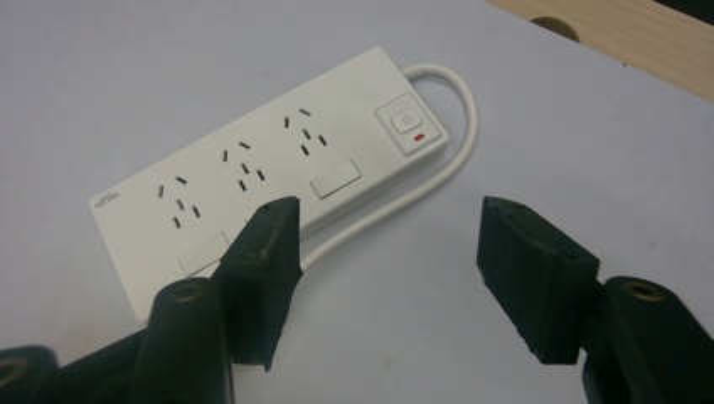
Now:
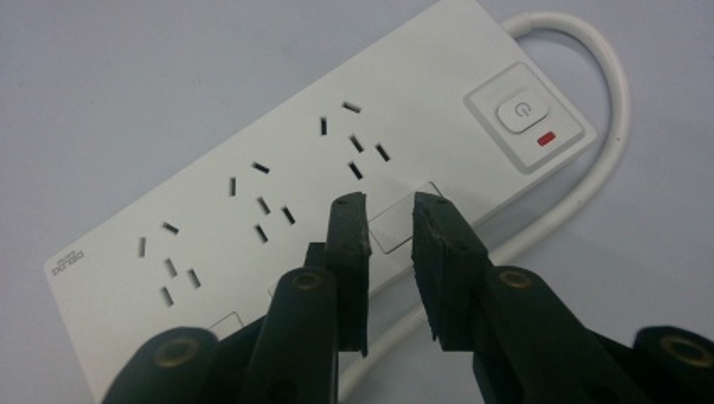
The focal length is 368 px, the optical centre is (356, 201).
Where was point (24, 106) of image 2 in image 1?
[66, 97]
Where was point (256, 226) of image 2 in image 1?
[239, 181]
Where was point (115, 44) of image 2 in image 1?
[140, 58]
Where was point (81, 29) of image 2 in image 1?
[114, 45]
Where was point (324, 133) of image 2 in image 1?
[286, 127]
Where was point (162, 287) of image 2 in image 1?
[174, 216]
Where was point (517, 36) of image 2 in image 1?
[413, 77]
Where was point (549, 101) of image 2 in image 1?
[423, 116]
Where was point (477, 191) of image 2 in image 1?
[377, 165]
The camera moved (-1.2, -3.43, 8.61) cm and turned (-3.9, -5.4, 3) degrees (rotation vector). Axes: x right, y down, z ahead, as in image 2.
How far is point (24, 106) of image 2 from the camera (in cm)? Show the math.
Same point in image 1: (66, 97)
Lens distortion: small
Corrected for the turn = (66, 97) rotated by (3.9, 5.4, -3) degrees = (108, 91)
Shift in x = 108 - 24 = 84 px
Pixels from centre = 108 - 356 = -248 px
Depth = (focal length × move right - pixels from centre × move ahead) / shift = (368 × (-1.2) - (-248) × 8.61) / 84 = (-441.6 - (-2135.28)) / 84 = 1693.68 / 84 = 20.2 cm
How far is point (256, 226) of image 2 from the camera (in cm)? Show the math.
Same point in image 1: (239, 181)
Lens distortion: small
Corrected for the turn = (239, 181) rotated by (3.9, 5.4, -3) degrees = (274, 162)
Shift in y = 162 - 226 = -64 px
Pixels from centre = 162 - 201 = -39 px
Depth = (focal length × move down - pixels from centre × move ahead) / shift = (368 × (-3.43) - (-39) × 8.61) / (-64) = (-1262.24 - (-335.79)) / (-64) = -926.45 / (-64) = 14.5 cm
